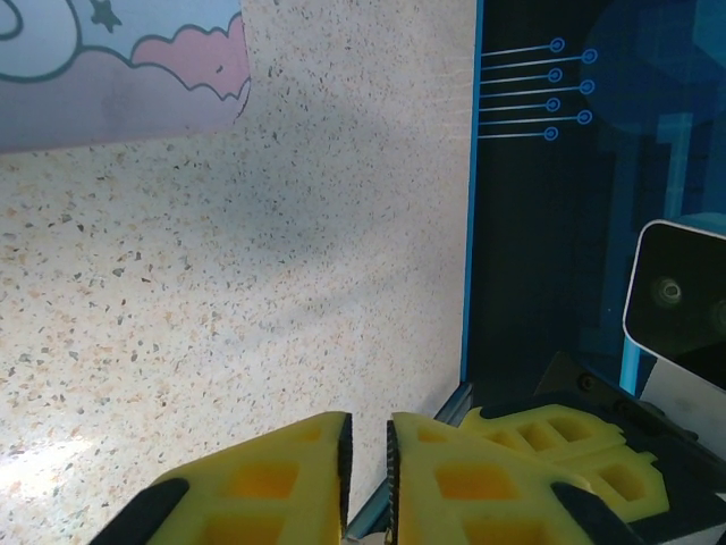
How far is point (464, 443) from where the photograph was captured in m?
0.074

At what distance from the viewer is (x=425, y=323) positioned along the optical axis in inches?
18.71

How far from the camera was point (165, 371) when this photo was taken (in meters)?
0.187

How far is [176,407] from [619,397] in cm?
17.5

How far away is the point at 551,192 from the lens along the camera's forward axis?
594 millimetres

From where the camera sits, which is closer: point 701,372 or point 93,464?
point 701,372

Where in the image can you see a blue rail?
[471,227]

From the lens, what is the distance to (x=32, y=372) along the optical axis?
14.2cm

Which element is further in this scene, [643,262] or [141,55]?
[643,262]

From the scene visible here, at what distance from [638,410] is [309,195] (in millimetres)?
198

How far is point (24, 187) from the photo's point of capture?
0.135m

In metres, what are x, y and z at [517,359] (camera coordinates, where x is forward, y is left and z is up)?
(0.646, -0.227, -0.128)

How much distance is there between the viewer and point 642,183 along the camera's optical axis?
0.543 metres

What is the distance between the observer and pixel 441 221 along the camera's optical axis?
1.619ft

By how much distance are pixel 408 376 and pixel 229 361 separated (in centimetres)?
25.7

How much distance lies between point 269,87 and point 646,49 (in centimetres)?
51.6

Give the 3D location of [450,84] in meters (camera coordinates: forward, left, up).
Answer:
(0.481, -0.096, 0.205)

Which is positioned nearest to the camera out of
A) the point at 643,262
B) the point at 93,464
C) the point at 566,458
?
the point at 566,458
